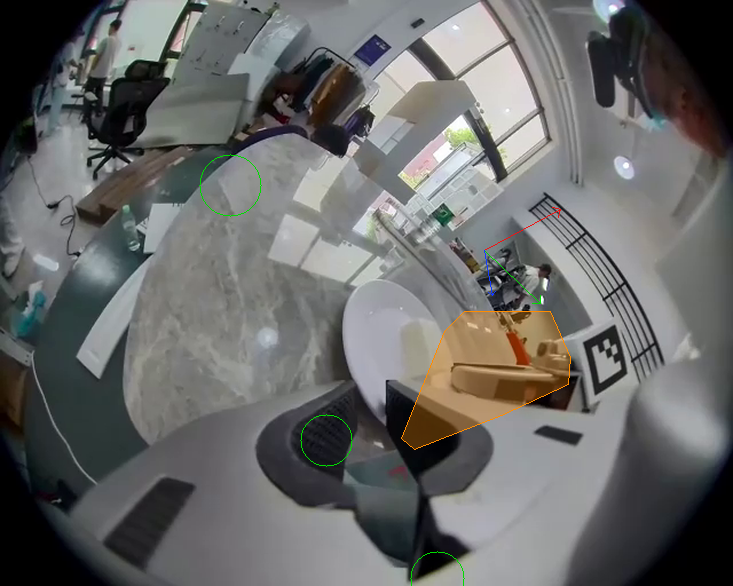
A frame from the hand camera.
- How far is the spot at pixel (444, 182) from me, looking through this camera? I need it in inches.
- Around 124.5 in.
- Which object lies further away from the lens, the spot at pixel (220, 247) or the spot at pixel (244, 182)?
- That's the spot at pixel (244, 182).
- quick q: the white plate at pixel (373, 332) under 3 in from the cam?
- no
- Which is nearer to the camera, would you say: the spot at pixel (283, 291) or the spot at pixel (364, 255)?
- Should be the spot at pixel (283, 291).
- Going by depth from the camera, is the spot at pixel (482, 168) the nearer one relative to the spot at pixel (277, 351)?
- no
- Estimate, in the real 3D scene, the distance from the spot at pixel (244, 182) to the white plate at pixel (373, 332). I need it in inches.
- Looks like 8.0 in.
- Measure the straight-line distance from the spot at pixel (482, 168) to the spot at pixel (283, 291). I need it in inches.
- roughly 194.3 in
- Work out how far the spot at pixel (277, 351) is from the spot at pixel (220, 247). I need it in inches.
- Around 3.3 in.
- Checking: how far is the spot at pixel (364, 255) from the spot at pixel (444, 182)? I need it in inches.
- ~162.3 in
